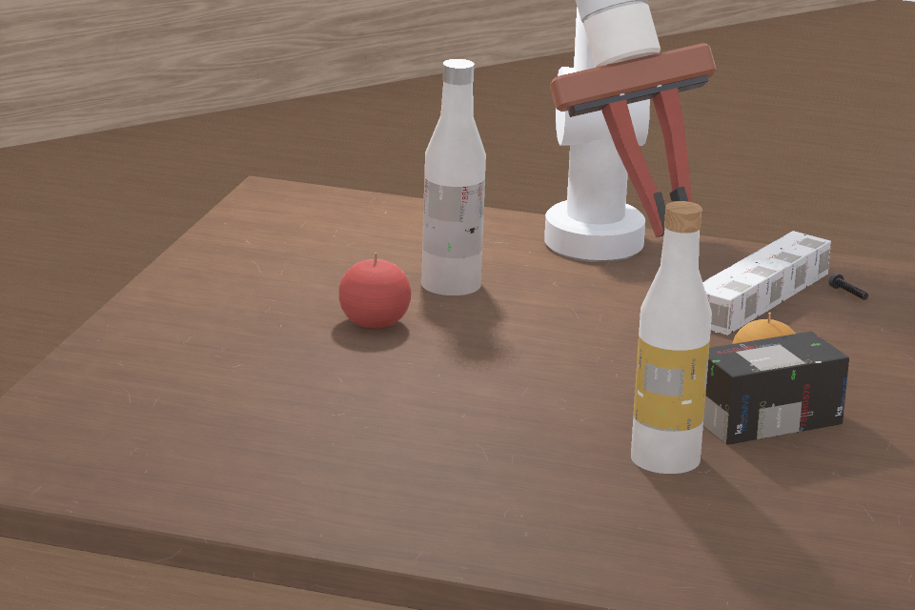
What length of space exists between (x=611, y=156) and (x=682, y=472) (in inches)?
20.22

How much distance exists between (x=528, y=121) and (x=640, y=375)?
3.663m

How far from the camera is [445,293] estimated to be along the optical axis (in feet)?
8.030

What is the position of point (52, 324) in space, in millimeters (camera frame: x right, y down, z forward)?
(-745, 36, 4534)

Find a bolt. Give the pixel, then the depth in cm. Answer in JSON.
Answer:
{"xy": [840, 282], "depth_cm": 248.8}

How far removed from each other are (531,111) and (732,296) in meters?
3.438

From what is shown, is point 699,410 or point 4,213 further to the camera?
point 4,213

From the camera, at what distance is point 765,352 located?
2.179 meters

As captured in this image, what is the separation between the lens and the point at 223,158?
5.405 m

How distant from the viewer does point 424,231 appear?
2443 millimetres

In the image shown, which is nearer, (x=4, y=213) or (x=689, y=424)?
(x=689, y=424)

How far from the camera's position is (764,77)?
239.69 inches

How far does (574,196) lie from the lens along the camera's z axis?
100.35 inches

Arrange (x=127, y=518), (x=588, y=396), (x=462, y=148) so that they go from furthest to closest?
(x=462, y=148) > (x=588, y=396) > (x=127, y=518)

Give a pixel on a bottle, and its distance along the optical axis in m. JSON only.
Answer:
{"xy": [454, 191], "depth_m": 2.405}

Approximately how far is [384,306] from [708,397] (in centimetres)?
34.1

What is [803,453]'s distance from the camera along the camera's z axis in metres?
2.144

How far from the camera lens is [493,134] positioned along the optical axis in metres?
5.615

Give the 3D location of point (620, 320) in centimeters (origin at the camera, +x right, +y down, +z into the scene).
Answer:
(15.9, 1.5, 240.3)
